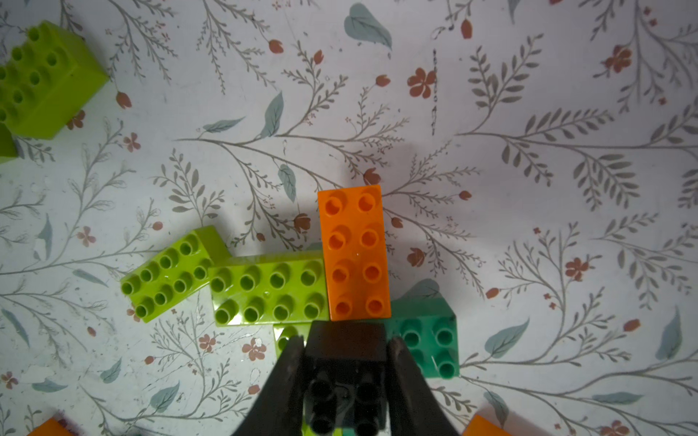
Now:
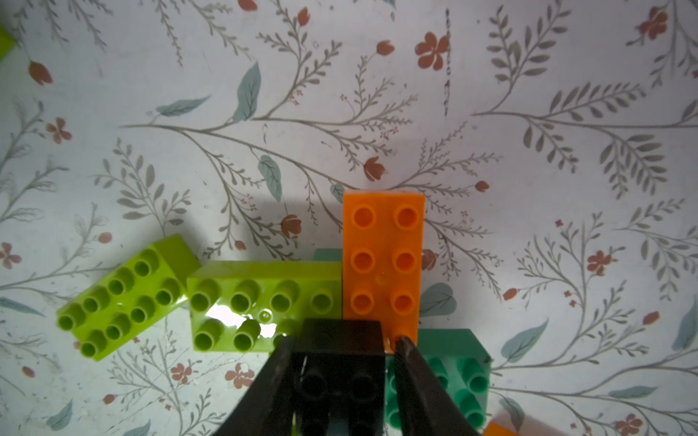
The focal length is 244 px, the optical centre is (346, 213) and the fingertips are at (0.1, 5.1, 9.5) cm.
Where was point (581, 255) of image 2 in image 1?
[559, 261]
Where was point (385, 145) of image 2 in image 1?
[381, 159]
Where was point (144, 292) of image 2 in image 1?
[185, 268]
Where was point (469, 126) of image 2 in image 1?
[453, 144]
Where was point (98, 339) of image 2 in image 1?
[148, 304]
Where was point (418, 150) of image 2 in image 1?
[409, 163]
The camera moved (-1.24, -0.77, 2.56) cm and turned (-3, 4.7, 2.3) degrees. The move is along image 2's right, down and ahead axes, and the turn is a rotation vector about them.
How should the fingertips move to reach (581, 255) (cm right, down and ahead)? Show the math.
Same point in image 1: (559, 261)
Lens distortion: small
Corrected for the turn = (559, 261) rotated by (3, -4.7, -2.3) degrees = (526, 238)
Parallax in x = 526 − 581 = -55 px
Pixels from centre = 526 − 346 = 180 px
Depth = (focal length × move right − pixels from centre × move ahead) / parallax = (244 × (-1.24) − 180 × 2.56) / (-55) = (-302.56 − 460.8) / (-55) = -763.36 / (-55) = 13.9 cm
Right of the camera = (x − centre x) × depth / focal length = (581 − 346) × 13.9 / 244 = 13.4 cm
Down from the camera = (y − centre y) × depth / focal length = (255 − 213) × 13.9 / 244 = 2.4 cm
From the fingertips = (right, down, depth) − fingertips = (13.4, 2.4, 13.9) − (0.1, 5.1, 9.5) = (13.3, -2.7, 4.4) cm
Would the fingertips close on that exact spot? no
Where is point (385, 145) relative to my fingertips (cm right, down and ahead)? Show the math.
Same point in image 1: (381, 159)
Lens distortion: small
Corrected for the turn = (381, 159) rotated by (3, -4.7, -2.3) degrees = (359, 145)
Parallax in x = 359 − 385 = -26 px
Pixels from centre = 359 − 346 = 13 px
Depth = (focal length × move right − pixels from centre × move ahead) / parallax = (244 × (-1.24) − 13 × 2.56) / (-26) = (-302.56 − 33.28) / (-26) = -335.84 / (-26) = 12.9 cm
Right of the camera ≈ 2.1 cm
Down from the camera ≈ -3.3 cm
From the fingertips = (right, down, depth) − fingertips = (2.1, -3.3, 12.9) − (0.1, 5.1, 9.5) = (2.0, -8.4, 3.4) cm
Would the fingertips close on that exact spot? no
